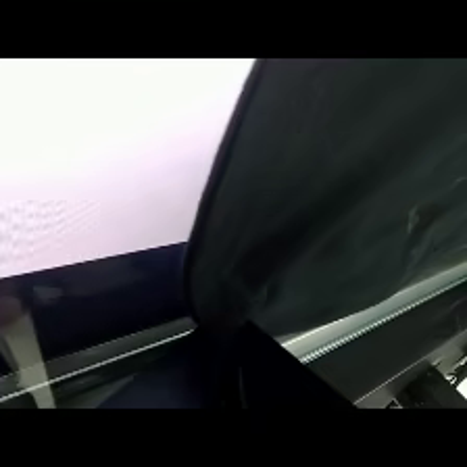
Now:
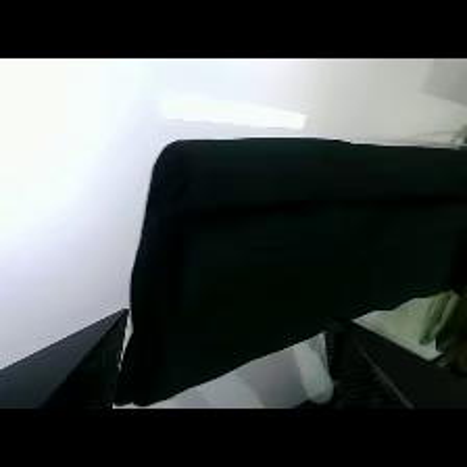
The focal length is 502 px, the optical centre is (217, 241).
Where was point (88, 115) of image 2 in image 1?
out of view
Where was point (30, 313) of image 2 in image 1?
out of view
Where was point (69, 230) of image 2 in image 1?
out of view
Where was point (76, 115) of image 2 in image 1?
out of view
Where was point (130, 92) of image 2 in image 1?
out of view
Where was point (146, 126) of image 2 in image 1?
out of view
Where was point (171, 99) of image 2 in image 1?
out of view
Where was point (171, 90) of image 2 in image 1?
out of view
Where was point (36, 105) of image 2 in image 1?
out of view
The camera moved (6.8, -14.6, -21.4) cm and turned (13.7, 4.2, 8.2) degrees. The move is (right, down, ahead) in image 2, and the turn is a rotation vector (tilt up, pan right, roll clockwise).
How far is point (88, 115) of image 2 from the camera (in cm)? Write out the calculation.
In image 1: out of view, so can't triangulate
Estimated depth ≈ 19.3 cm
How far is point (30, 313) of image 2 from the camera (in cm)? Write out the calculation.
In image 1: out of view, so can't triangulate
Estimated depth ≈ 22.6 cm
